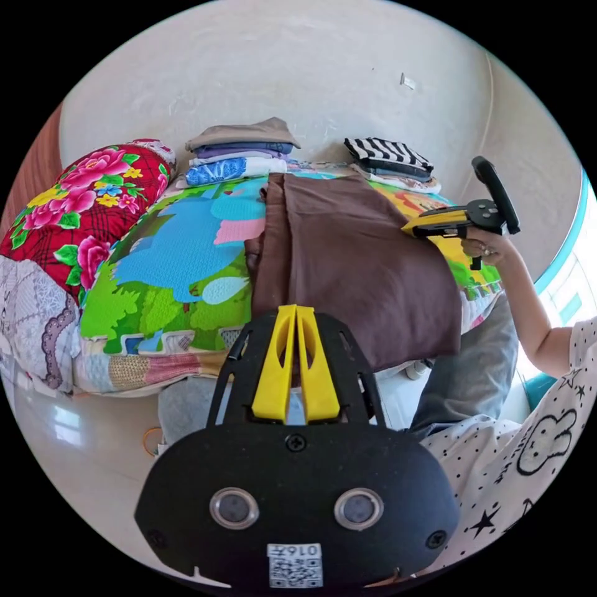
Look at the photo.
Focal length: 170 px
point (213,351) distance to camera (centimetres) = 21.6
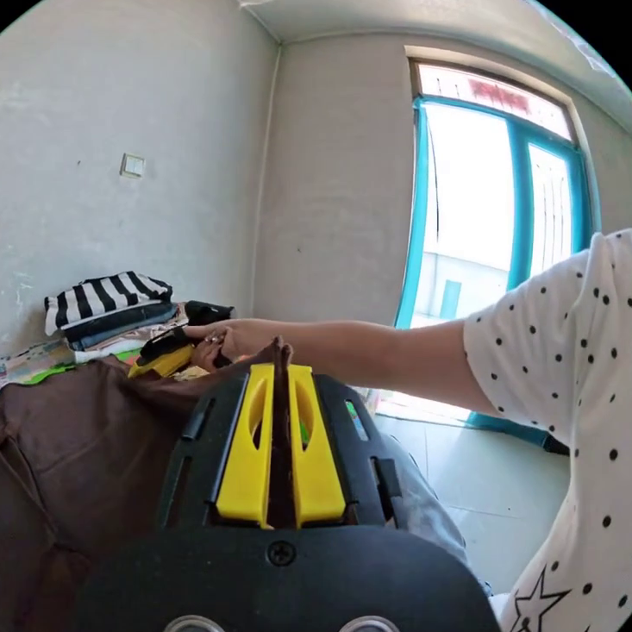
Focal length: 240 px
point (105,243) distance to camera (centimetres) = 89.3
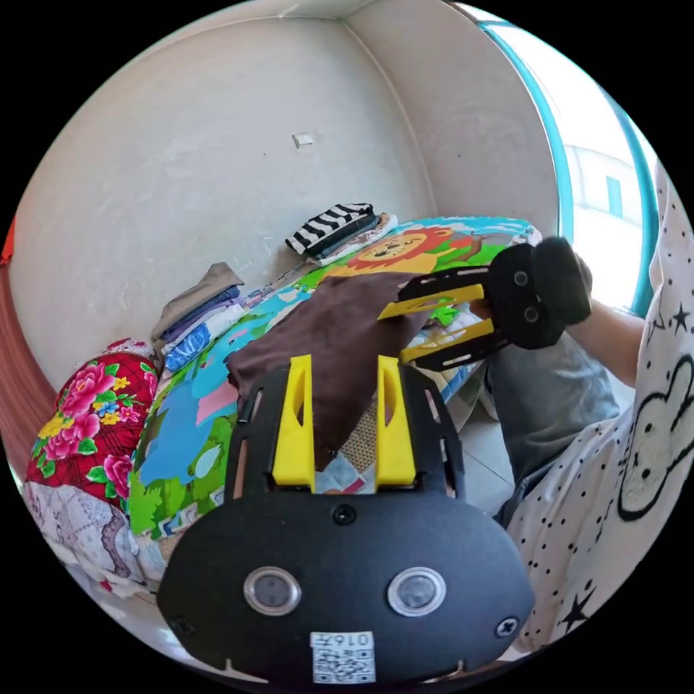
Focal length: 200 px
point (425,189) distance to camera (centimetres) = 162.2
